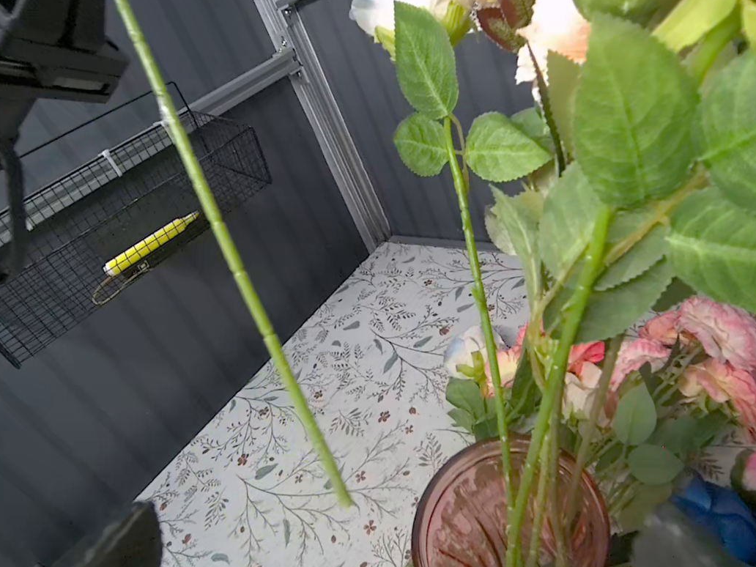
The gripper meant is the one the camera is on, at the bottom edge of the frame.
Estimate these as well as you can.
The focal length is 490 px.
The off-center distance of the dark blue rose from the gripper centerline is 22.0 cm right.
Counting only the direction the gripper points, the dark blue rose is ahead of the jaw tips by 18.1 cm.
